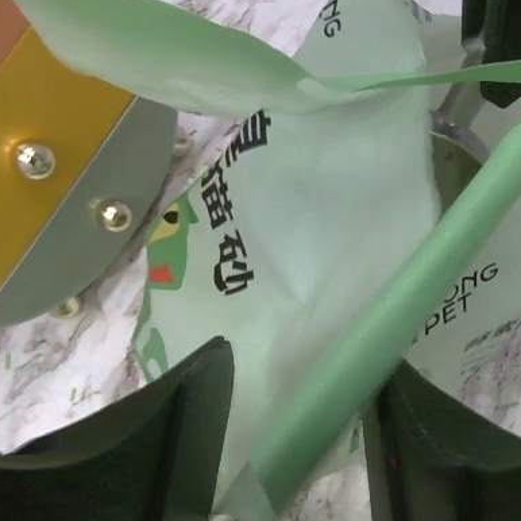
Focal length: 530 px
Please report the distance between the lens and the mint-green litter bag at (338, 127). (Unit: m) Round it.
0.16 metres
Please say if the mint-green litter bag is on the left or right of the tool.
right
